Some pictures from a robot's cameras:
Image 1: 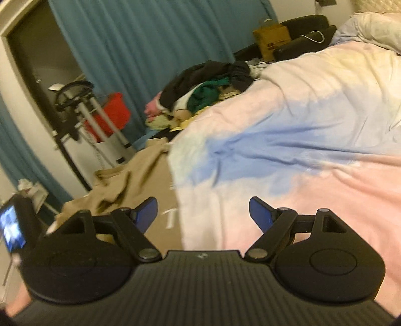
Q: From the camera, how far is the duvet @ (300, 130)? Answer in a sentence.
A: Seen from the camera, the duvet @ (300, 130) lies at a depth of 11.4 in.
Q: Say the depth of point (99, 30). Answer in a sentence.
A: From the viewpoint of this photo, point (99, 30) is 39.9 in away.
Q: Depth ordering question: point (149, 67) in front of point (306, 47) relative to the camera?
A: No
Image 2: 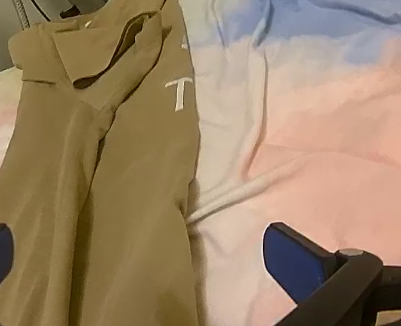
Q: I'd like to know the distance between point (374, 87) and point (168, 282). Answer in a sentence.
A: The distance from point (374, 87) to point (168, 282) is 7.7 in.
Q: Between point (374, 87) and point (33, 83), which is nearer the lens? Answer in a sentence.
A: Looking at point (33, 83) and point (374, 87), the camera sits closer to point (374, 87).
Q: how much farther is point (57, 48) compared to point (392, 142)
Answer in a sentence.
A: The front-to-back separation from point (392, 142) back to point (57, 48) is 9.1 in.
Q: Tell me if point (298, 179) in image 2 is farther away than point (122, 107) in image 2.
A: No
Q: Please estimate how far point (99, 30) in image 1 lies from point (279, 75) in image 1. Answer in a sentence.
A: The direct distance between point (99, 30) in image 1 and point (279, 75) in image 1 works out to 53.6 in.
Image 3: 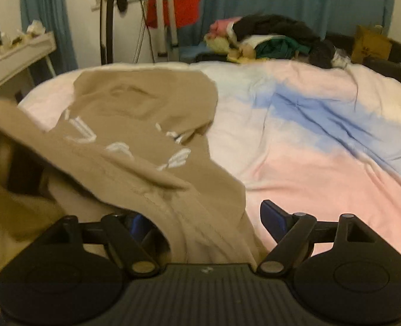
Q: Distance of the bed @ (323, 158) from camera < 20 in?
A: Yes
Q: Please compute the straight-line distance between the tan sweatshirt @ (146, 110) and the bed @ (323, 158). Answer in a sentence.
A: The Euclidean distance from the tan sweatshirt @ (146, 110) to the bed @ (323, 158) measures 11.5 in.
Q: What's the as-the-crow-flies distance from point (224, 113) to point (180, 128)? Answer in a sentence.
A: Taking depth into account, point (224, 113) and point (180, 128) are 3.5 in apart.
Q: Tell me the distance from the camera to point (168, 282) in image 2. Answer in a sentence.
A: The camera's distance to point (168, 282) in image 2 comes out to 9.9 in.
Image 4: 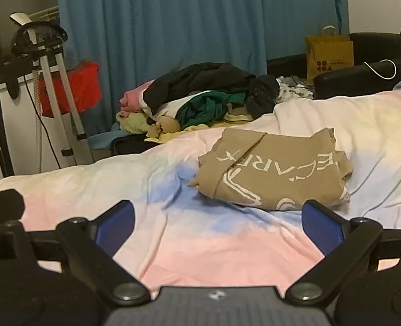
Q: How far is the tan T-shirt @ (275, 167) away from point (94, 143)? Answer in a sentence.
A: The segment joining the tan T-shirt @ (275, 167) and point (94, 143) has a length of 44.6 in.
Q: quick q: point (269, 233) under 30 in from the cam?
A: Yes
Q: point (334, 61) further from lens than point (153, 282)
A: Yes
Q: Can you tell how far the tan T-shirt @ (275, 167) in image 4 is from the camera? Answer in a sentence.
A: The range from the camera to the tan T-shirt @ (275, 167) in image 4 is 18.5 in.
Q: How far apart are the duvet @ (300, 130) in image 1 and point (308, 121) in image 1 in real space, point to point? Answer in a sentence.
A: The distance from the duvet @ (300, 130) in image 1 to point (308, 121) in image 1 is 1.2 in.
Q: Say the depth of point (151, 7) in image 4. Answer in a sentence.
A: Point (151, 7) in image 4 sits 57.4 in from the camera.
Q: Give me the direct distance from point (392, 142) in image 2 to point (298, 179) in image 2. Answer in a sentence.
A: As the crow flies, point (392, 142) in image 2 to point (298, 179) in image 2 is 2.6 in.
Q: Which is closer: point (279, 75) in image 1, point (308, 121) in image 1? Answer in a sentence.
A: Between point (279, 75) in image 1 and point (308, 121) in image 1, the one closer to the camera is point (308, 121) in image 1.
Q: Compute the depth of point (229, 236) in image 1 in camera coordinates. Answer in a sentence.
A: The distance from the camera to point (229, 236) in image 1 is 8.3 in.
